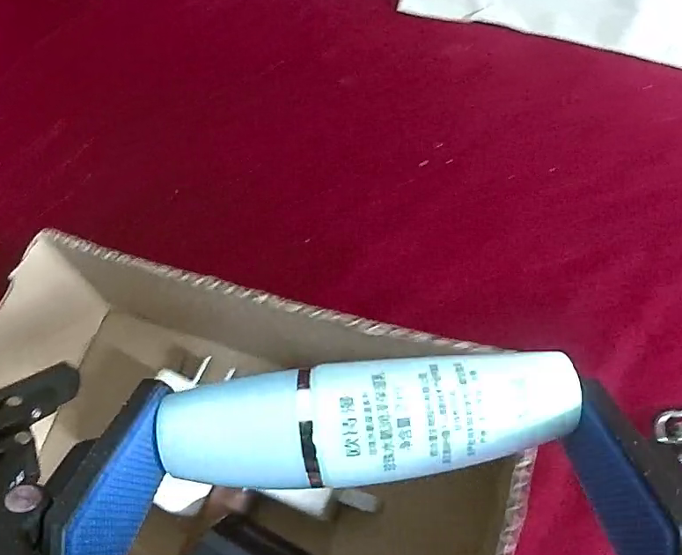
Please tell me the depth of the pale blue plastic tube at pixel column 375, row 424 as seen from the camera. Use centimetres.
~9.7 cm
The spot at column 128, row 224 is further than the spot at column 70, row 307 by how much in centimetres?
~4.9 cm
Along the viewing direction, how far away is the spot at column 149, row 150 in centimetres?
~30.4 cm
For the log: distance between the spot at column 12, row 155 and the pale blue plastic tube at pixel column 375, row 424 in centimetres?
~35.6 cm
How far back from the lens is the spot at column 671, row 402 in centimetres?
~18.8 cm
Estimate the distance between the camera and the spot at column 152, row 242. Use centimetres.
~26.9 cm
